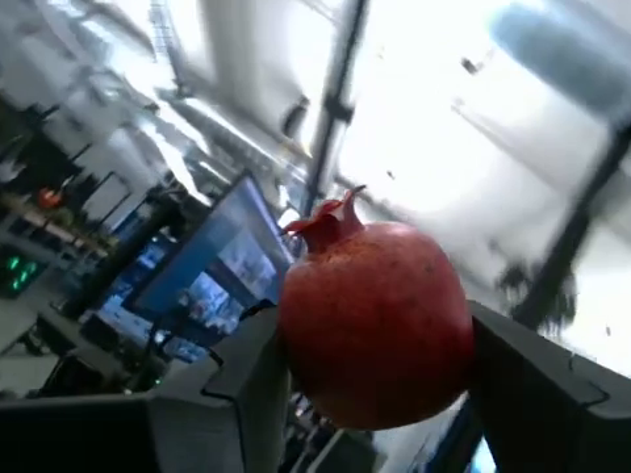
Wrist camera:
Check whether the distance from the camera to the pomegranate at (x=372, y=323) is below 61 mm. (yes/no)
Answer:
No.
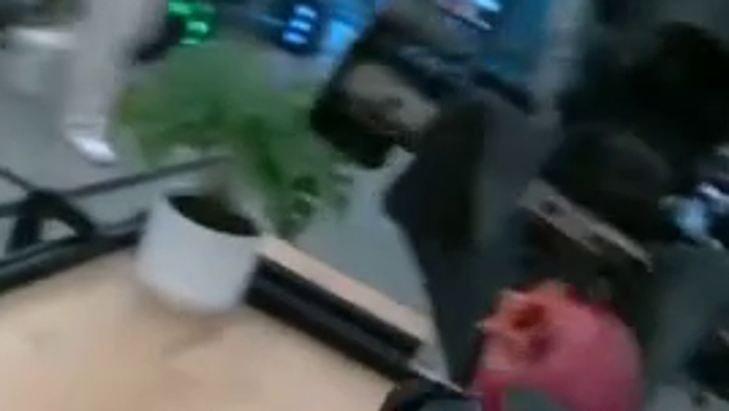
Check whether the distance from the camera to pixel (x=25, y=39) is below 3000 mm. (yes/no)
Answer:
No.
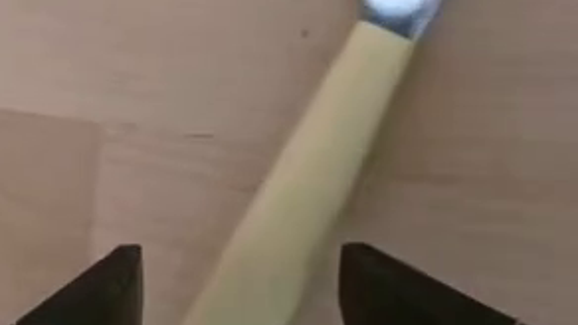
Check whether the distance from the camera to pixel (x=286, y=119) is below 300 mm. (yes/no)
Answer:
Yes.
